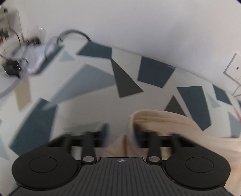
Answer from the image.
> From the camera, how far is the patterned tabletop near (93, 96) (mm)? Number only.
214
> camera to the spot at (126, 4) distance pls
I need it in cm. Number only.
21.7
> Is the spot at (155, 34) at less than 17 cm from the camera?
No
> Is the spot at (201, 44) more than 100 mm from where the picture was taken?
Yes
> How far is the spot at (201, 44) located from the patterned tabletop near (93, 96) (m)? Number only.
0.327
